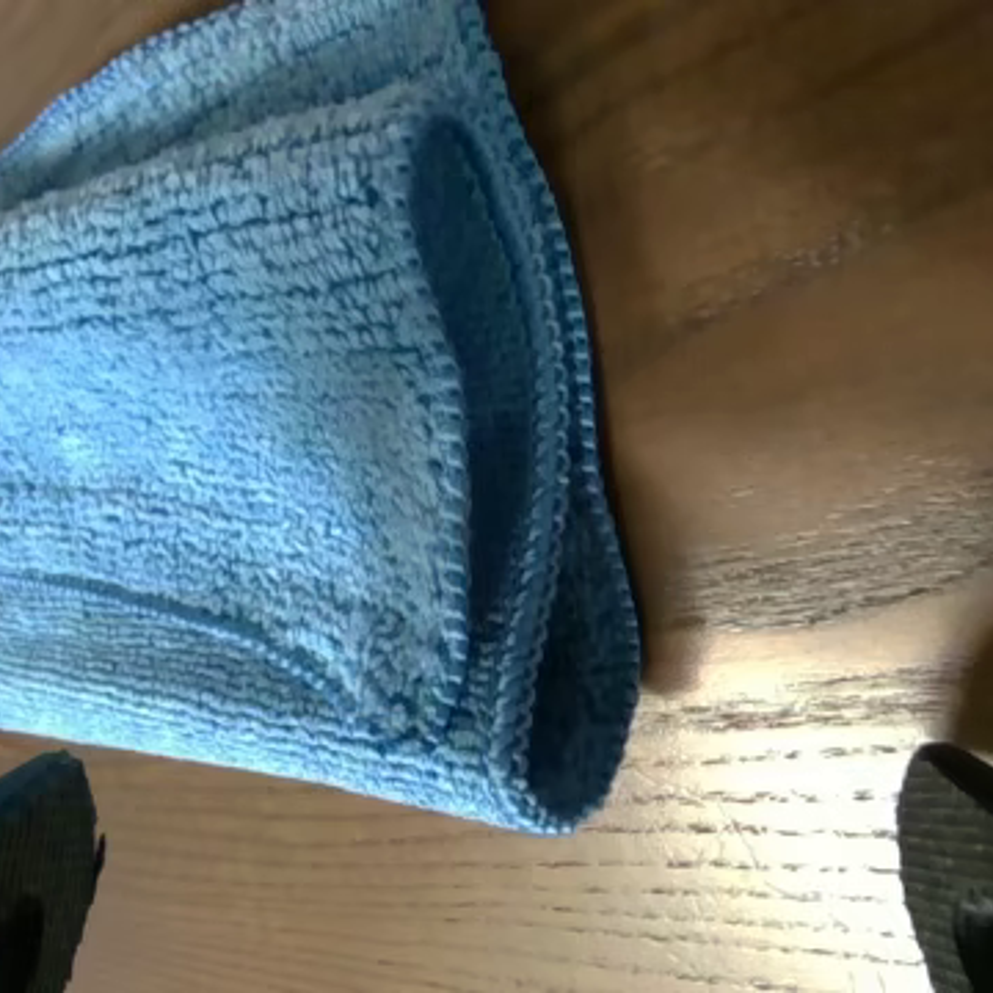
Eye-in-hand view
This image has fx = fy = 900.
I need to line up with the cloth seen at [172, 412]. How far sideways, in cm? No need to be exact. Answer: left: 5 centimeters
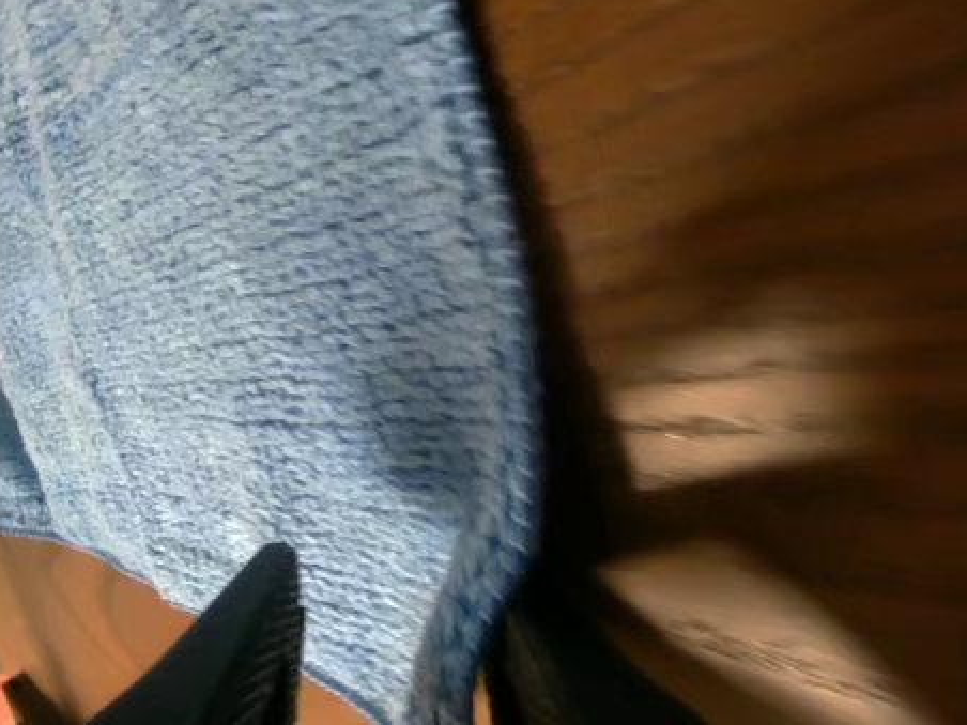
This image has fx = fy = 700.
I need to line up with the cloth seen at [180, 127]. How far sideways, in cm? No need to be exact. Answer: left: 3 centimeters
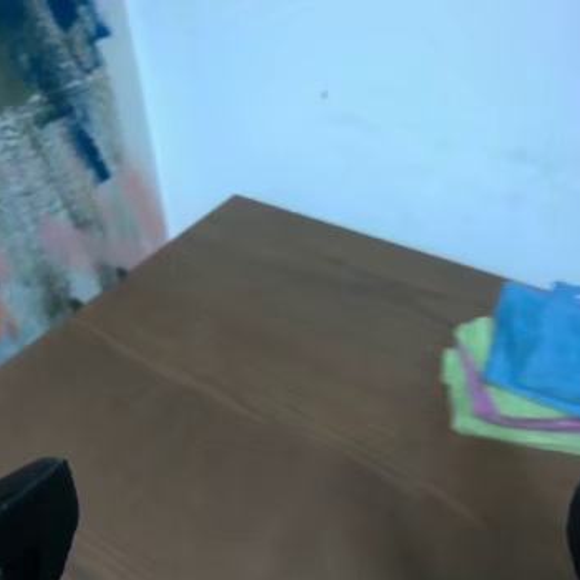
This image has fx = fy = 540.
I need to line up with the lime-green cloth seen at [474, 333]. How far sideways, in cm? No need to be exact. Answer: right: 15 centimeters
